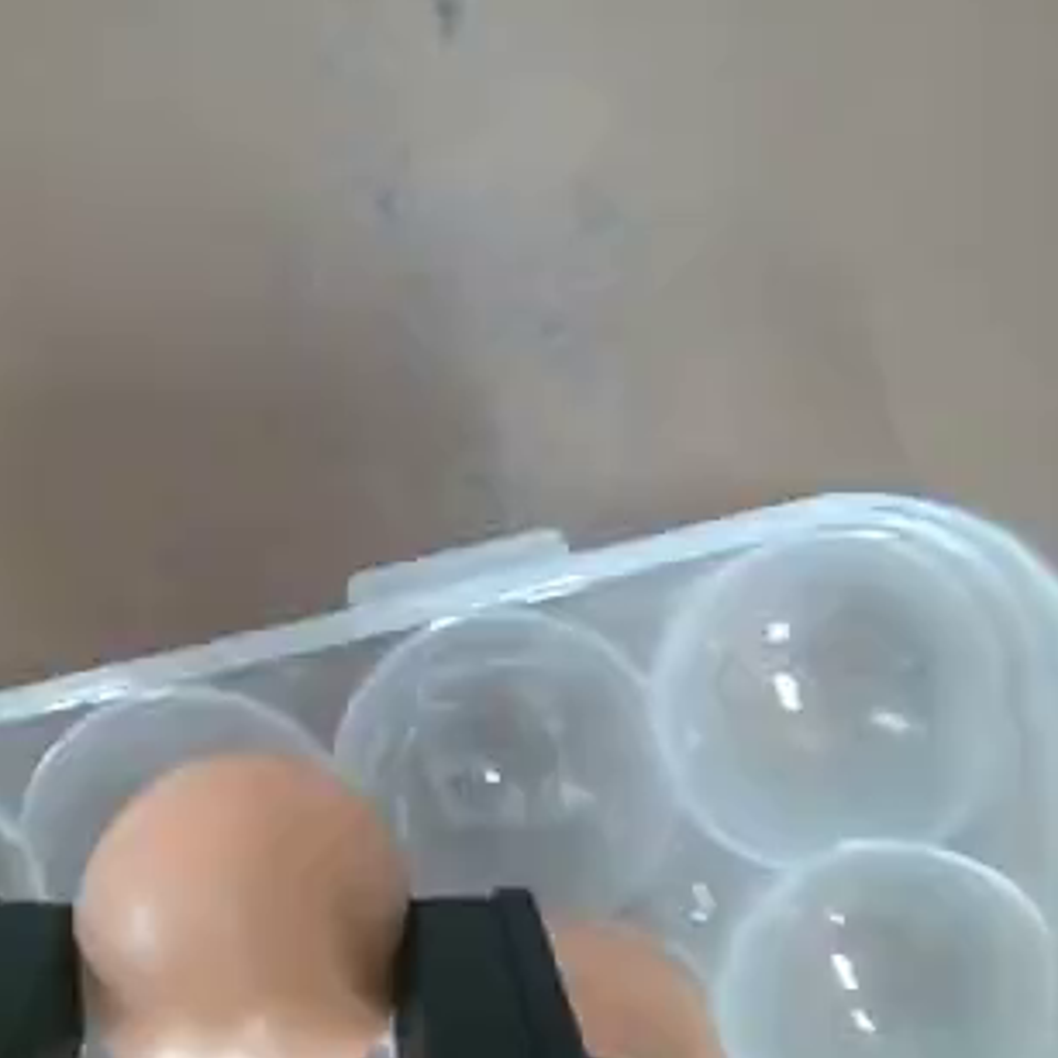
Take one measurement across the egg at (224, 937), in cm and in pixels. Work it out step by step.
Physical size: about 3.1 cm
Edges: (77, 937), (398, 937)
Size in pixels = 398 - 77 = 321 px
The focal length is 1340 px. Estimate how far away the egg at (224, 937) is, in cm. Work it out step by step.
Distance from the camera = focal length * physical size / size in pixels = 1340 * 3.1 / 321 = 12.9 cm
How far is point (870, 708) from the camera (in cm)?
20.0
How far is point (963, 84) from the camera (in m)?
0.207
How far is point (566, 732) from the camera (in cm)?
19.9
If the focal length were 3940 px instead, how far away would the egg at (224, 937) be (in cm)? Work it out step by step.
Distance from the camera = focal length * physical size / size in pixels = 3940 * 3.1 / 321 = 38.0 cm
